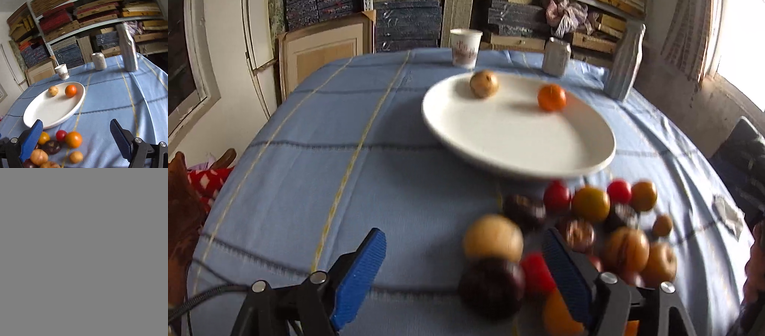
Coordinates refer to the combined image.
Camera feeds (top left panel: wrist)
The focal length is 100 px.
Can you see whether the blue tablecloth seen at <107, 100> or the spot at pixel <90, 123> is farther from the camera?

the blue tablecloth seen at <107, 100>

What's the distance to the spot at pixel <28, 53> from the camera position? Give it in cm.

150 centimeters

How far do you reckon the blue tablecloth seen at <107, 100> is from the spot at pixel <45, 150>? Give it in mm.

226 millimeters

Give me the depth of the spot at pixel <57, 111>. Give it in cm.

32 centimeters

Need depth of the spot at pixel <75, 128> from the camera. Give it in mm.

239 millimeters

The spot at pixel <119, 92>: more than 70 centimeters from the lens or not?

no

